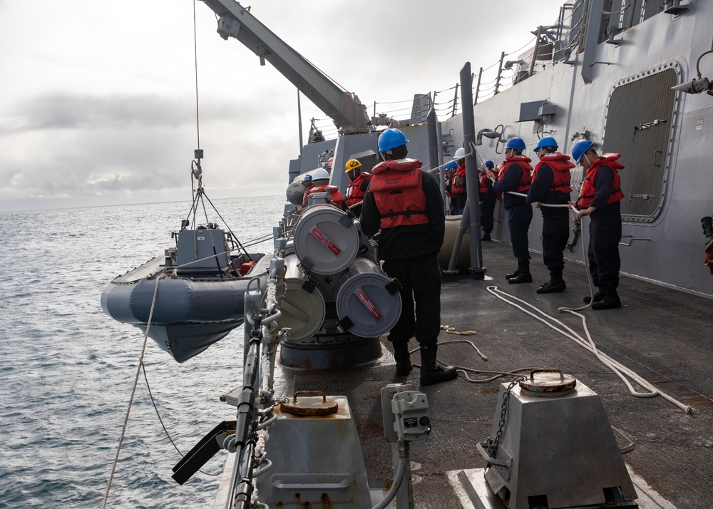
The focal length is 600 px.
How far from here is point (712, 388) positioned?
3568 mm

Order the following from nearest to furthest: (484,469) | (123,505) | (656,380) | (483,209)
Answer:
1. (484,469)
2. (656,380)
3. (123,505)
4. (483,209)

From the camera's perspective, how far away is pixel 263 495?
219 cm

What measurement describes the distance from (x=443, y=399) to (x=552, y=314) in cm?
239

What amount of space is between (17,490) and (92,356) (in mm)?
6307

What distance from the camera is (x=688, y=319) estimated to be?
5.12 meters

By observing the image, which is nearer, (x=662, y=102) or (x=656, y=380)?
(x=656, y=380)

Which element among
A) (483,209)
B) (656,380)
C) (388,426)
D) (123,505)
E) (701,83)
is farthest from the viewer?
(483,209)

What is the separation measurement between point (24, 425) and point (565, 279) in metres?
8.42

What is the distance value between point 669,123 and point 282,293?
5480mm

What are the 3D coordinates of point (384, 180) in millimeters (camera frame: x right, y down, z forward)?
(189, -495, 4004)

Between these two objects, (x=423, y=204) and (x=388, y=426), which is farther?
(x=423, y=204)

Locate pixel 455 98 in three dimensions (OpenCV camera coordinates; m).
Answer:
(2.64, -4.15, 15.84)

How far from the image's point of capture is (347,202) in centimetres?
818

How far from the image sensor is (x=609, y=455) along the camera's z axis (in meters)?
2.25

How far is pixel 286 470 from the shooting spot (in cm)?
221

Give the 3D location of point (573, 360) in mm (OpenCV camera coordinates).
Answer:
(1535, 749, 4219)

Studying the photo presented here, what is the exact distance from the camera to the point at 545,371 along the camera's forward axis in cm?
248

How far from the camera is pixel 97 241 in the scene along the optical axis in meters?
54.7

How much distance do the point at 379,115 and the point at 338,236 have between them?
15011mm

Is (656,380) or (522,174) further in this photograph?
(522,174)

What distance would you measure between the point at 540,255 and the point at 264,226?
49338 mm

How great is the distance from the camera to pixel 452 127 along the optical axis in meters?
16.6
